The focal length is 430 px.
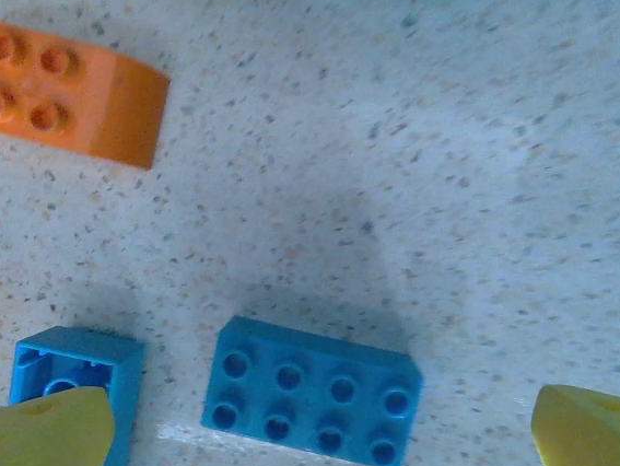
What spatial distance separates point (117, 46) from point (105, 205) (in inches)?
2.09

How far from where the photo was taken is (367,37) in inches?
5.55

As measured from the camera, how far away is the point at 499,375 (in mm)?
144

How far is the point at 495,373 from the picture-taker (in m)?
0.144

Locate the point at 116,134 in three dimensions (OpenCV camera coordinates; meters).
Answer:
(-0.059, -0.030, 0.132)

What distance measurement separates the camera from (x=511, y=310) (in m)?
0.143

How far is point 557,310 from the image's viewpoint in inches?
5.60

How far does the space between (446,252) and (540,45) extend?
2.88 inches

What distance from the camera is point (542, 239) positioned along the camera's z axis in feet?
0.464

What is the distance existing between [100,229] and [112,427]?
0.075m

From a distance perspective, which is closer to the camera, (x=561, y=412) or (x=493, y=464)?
(x=561, y=412)

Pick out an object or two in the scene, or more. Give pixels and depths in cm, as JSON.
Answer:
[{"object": "orange sloped brick", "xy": [67, 92], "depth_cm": 12.6}, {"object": "blue eight-stud brick", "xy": [311, 393], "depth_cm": 12.8}]

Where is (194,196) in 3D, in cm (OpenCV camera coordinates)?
(-3.9, -1.2, 14.6)

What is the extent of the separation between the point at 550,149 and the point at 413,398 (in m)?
0.092

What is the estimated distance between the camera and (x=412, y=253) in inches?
5.65

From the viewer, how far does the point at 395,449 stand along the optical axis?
123 mm

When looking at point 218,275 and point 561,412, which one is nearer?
point 561,412

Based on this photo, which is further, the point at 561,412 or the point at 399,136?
the point at 399,136
